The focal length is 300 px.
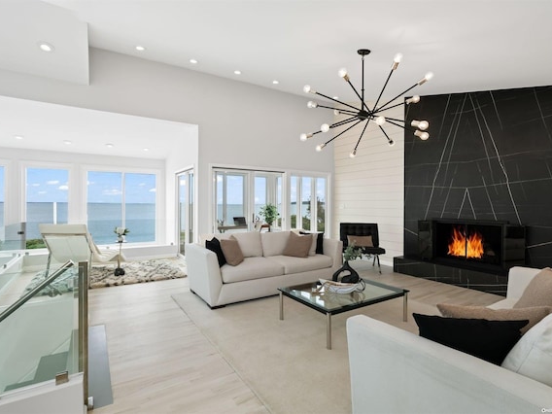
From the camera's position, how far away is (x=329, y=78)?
5.00 metres

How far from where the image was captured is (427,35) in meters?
3.31

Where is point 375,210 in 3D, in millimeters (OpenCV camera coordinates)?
(2132, 73, 6543)

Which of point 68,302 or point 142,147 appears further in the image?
point 142,147

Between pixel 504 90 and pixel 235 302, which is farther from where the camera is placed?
pixel 504 90

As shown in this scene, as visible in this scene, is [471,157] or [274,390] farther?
[471,157]

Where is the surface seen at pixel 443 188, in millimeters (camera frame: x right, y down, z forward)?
(2953, -335, 5424)

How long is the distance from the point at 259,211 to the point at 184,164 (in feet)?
6.18

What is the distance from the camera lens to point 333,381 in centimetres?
222

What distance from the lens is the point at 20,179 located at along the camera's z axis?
20.3 feet

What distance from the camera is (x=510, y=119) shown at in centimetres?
467

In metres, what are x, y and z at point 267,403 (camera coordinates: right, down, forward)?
(-0.06, 1.29, 1.97)

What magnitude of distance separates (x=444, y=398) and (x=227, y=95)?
221 inches

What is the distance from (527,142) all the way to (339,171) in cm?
354

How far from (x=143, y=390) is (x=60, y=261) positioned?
149 inches

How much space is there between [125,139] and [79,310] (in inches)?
188

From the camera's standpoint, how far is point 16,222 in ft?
20.2

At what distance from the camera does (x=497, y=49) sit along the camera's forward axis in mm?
3426

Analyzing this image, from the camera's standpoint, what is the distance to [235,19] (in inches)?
132

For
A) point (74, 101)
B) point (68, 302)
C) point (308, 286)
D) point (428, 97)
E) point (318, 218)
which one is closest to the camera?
point (68, 302)

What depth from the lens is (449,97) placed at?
5320mm

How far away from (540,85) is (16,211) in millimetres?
9578

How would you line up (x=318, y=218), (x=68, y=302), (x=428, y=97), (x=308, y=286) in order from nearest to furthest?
1. (x=68, y=302)
2. (x=308, y=286)
3. (x=428, y=97)
4. (x=318, y=218)
